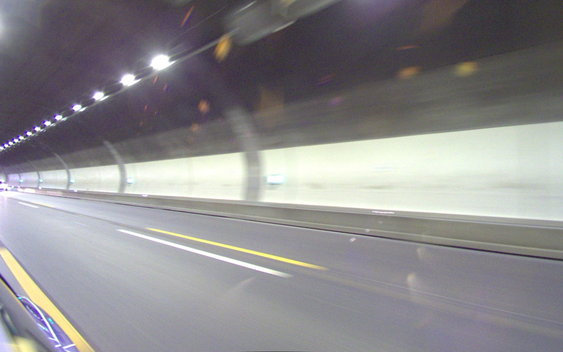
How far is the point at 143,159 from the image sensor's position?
27.7 metres

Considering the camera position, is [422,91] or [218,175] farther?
[218,175]

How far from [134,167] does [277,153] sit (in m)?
19.1

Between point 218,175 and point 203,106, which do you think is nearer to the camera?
point 203,106

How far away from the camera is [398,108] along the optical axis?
11.6m

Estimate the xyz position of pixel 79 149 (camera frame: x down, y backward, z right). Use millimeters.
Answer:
(-3170, -37191, -25124)

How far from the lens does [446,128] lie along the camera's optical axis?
10.9 metres

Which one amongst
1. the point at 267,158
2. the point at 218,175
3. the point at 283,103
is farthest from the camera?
the point at 218,175

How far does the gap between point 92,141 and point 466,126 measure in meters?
35.7

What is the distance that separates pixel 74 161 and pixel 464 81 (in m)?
47.2

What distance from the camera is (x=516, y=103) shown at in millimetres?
9384

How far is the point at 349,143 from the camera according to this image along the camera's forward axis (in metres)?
13.5

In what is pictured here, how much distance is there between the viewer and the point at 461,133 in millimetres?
10571

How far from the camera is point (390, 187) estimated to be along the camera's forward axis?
40.0 ft

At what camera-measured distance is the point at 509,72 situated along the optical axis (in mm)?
9108

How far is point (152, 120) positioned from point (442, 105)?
65.3 ft

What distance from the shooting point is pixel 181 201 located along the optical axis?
12882mm

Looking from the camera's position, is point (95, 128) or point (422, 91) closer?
point (422, 91)

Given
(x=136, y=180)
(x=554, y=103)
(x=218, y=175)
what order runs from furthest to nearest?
(x=136, y=180) > (x=218, y=175) > (x=554, y=103)

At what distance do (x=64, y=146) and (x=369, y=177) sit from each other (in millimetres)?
42675

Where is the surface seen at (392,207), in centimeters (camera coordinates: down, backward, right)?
(74, -691, 272)

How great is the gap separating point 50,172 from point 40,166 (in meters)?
7.46

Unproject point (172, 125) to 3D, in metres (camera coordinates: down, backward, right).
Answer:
(-3.58, -21.80, -7.78)
